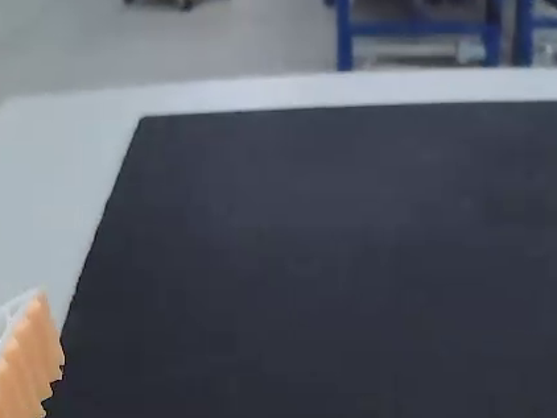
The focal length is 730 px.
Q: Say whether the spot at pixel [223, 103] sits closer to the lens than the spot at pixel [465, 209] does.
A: no
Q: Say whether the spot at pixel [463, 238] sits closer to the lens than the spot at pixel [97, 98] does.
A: yes
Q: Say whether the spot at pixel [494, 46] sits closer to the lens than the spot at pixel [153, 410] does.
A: no
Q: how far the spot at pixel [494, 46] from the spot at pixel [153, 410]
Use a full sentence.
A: The direct distance between the spot at pixel [494, 46] and the spot at pixel [153, 410] works out to 138.3 in.
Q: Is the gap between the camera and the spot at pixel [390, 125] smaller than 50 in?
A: yes
